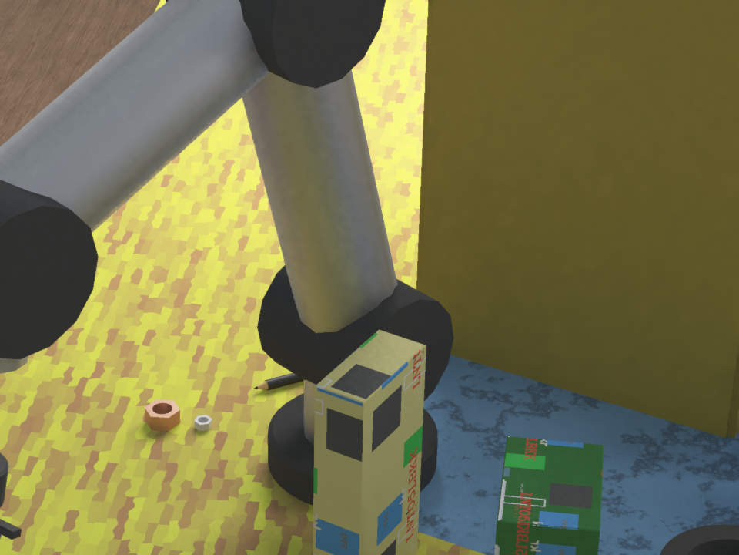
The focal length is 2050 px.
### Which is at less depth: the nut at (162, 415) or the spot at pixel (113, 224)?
nut at (162, 415)

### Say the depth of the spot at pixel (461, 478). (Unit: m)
1.65

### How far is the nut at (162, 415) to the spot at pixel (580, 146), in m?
0.41

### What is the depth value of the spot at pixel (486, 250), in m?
1.74

